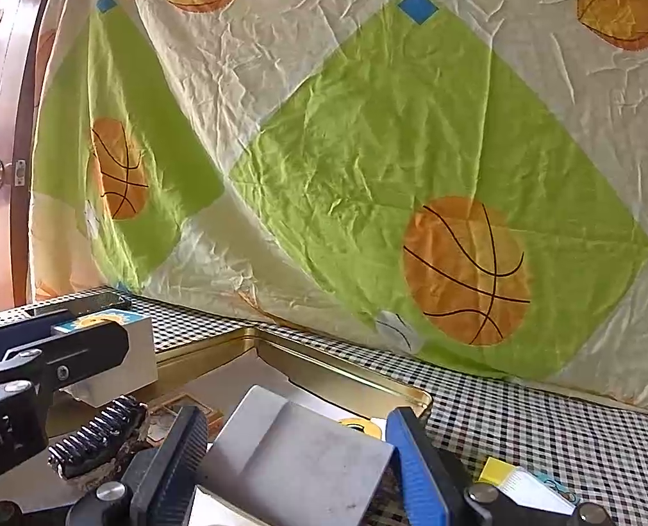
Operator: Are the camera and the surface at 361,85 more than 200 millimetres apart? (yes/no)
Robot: yes
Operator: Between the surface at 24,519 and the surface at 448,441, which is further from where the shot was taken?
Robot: surface at 448,441
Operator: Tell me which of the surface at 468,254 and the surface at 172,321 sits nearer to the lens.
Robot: surface at 468,254
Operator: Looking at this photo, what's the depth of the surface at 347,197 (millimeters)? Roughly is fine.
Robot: 446
